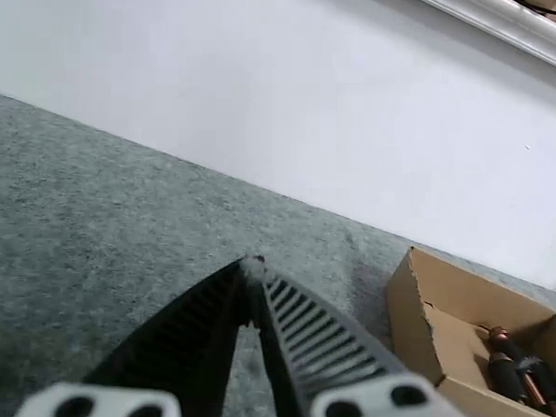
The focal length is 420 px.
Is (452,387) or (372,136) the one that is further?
(372,136)

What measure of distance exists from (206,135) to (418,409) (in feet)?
1.407

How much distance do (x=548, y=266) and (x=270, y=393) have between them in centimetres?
48.0

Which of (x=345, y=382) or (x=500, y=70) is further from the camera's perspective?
(x=500, y=70)

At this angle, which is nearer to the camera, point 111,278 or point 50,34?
point 111,278

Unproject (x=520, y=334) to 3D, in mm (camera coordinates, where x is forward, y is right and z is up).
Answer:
(417, 238, -123)

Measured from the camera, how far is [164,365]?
0.087m

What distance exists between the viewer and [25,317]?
24.5 centimetres

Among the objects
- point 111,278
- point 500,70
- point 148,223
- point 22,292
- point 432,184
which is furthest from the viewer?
point 432,184

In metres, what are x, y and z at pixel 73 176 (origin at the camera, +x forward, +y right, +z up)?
(0.376, -0.183, 0.029)

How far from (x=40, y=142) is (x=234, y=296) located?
366mm

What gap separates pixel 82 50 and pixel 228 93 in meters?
0.152

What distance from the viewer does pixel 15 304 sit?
9.82 inches

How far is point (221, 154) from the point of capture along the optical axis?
48.3 cm

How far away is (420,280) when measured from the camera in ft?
1.344

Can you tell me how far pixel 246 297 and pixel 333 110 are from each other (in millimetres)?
371

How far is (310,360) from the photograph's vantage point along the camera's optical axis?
0.291 ft

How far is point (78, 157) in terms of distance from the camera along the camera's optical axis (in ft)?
1.322

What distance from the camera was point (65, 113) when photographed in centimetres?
45.8

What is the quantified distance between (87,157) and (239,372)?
0.263 m

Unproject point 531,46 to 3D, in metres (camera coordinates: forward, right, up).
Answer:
(0.420, 0.252, 0.162)

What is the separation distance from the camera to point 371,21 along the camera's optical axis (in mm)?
421

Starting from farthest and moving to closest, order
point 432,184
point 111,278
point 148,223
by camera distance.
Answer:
point 432,184
point 148,223
point 111,278
